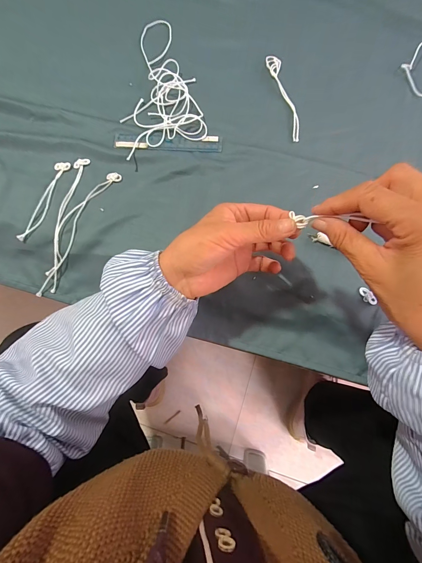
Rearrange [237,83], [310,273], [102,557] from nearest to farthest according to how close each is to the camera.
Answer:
[102,557]
[310,273]
[237,83]

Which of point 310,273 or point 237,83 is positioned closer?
point 310,273

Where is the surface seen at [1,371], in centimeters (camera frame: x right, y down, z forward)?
(-18.5, 8.0, 23.9)

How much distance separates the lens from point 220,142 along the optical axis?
40.0 cm

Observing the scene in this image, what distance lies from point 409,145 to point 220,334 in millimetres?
391

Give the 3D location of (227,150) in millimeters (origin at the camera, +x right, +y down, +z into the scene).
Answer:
(24, -191, 395)

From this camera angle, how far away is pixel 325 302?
33.2 cm

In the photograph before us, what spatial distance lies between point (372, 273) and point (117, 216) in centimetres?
31.1

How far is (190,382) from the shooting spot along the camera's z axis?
809 millimetres

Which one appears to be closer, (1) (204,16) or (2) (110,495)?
(2) (110,495)

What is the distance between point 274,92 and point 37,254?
41.6 centimetres

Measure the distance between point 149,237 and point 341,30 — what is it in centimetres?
44.4

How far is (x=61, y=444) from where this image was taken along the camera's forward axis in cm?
24.9

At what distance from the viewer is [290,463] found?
0.745 m

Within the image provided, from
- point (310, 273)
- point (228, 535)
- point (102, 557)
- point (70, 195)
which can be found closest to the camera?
point (102, 557)

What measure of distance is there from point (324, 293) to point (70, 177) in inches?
15.02

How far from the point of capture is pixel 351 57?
41.3cm

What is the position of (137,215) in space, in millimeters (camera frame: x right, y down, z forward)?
(-100, -90, 370)

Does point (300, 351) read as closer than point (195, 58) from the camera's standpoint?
Yes

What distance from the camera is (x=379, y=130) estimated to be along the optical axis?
0.399 meters

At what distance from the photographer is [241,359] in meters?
0.802

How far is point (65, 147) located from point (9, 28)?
10.53 inches

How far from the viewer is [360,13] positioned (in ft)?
1.417
